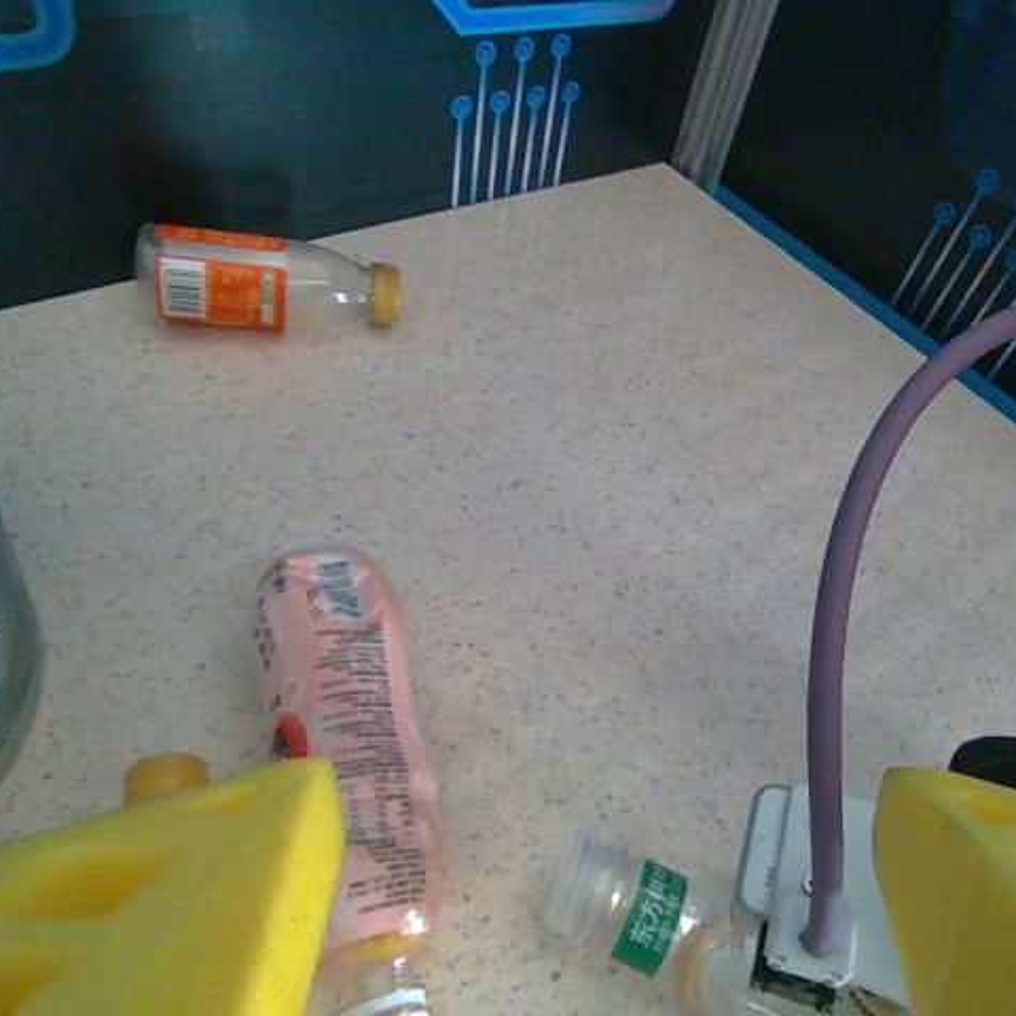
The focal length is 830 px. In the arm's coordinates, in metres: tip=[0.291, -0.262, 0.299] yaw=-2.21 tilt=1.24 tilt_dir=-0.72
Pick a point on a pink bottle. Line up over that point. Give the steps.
Pink bottle: at (352, 720)
Going straight down, the gripper lands: below the picture
Offset right in the picture ≈ -0.053 m
Offset up in the picture ≈ 0.122 m
Picture right, in the arm's axes = (cos(yaw), sin(yaw)) = (cos(-2.21), sin(-2.21)) = (-0.597, -0.803)
Picture up, in the arm's axes = (-sin(yaw), cos(yaw)) = (0.803, -0.597)
Move = offset right × picture right + offset up × picture up = -0.053 × (-0.597, -0.803) + 0.122 × (0.803, -0.597) = (0.130, -0.030) m
Goal = tip + move = (0.291, -0.262) + (0.130, -0.030) = (0.421, -0.292) m
Distance to move = √(0.130² + (-0.030)²) = 0.133 m
Lined up before moving (within 0.02 m)? 0.133 ≥ 0.02, so no
